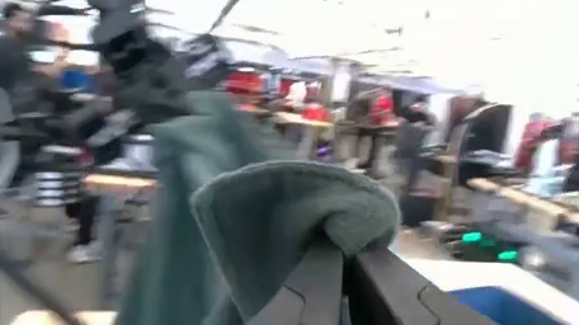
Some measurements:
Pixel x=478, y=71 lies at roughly 5.046 meters from the camera.
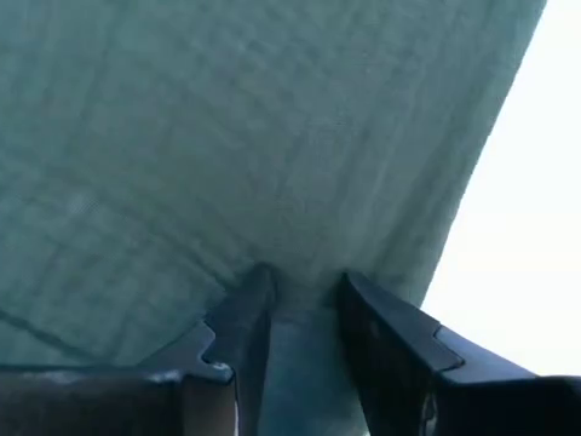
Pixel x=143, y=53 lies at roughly 0.093 meters from the camera.
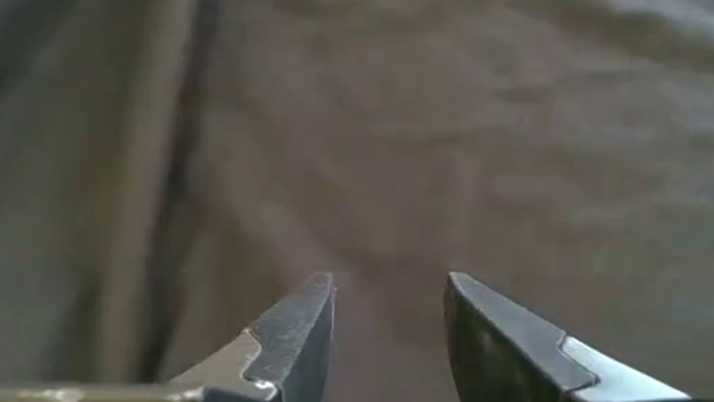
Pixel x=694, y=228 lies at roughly 0.181 meters from the camera.
